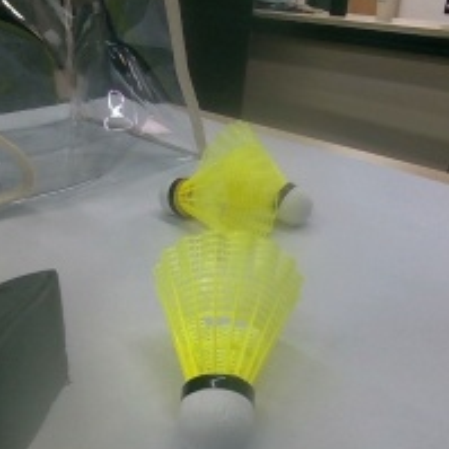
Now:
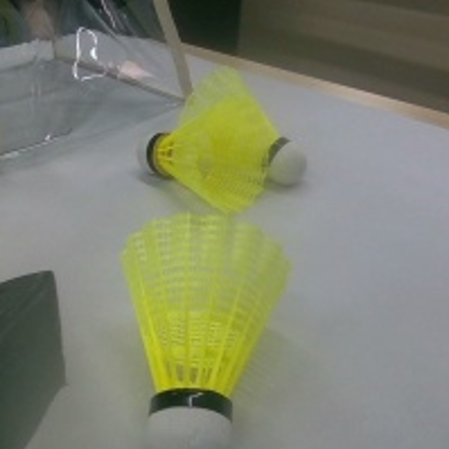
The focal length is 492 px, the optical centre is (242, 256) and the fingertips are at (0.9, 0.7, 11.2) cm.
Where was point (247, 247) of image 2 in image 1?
[266, 258]
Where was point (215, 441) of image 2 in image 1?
[241, 418]
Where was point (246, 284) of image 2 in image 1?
[266, 290]
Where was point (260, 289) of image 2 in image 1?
[277, 296]
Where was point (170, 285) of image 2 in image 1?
[200, 289]
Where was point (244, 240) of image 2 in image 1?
[264, 252]
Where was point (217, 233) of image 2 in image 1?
[241, 246]
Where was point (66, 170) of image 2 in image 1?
[94, 210]
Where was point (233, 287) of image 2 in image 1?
[255, 292]
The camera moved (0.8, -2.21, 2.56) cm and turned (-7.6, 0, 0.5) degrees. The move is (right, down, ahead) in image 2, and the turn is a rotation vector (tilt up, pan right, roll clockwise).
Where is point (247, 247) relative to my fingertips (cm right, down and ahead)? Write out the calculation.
In image 1: (266, 258)
Lens distortion: small
Corrected for the turn = (266, 258) rotated by (7.6, 0, -0.5) degrees = (266, 192)
Shift in y = 192 − 247 = -55 px
Pixels from centre = 192 − 256 = -64 px
Depth = (focal length × move down − pixels from centre × move ahead) / shift = (492 × (-2.21) − (-64) × 2.56) / (-55) = (-1087.32 − (-163.84)) / (-55) = -923.48 / (-55) = 16.8 cm
Right of the camera = (x − centre x) × depth / focal length = (247 − 242) × 16.8 / 492 = 0.2 cm
Down from the camera = (y − centre y) × depth / focal length = (247 − 256) × 16.8 / 492 = -0.3 cm
Offset = (right, down, depth) − fingertips = (0.2, -0.3, 16.8) − (0.9, 0.7, 11.2) = (-0.7, -1.0, 5.6) cm
Between the fingers? no
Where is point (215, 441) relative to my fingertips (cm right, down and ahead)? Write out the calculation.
In image 1: (241, 418)
Lens distortion: small
Corrected for the turn = (241, 418) rotated by (7.6, 0, -0.5) degrees = (242, 348)
Shift in y = 348 − 441 = -93 px
Pixels from centre = 348 − 256 = 92 px
Depth = (focal length × move down − pixels from centre × move ahead) / shift = (492 × (-2.21) − 92 × 2.56) / (-93) = (-1087.32 − 235.52) / (-93) = -1322.84 / (-93) = 14.2 cm
Right of the camera = (x − centre x) × depth / focal length = (215 − 242) × 14.2 / 492 = -0.8 cm
Down from the camera = (y − centre y) × depth / focal length = (441 − 256) × 14.2 / 492 = 5.3 cm
Offset = (right, down, depth) − fingertips = (-0.8, 5.3, 14.2) − (0.9, 0.7, 11.2) = (-1.7, 4.6, 3.0) cm
Between the fingers? no
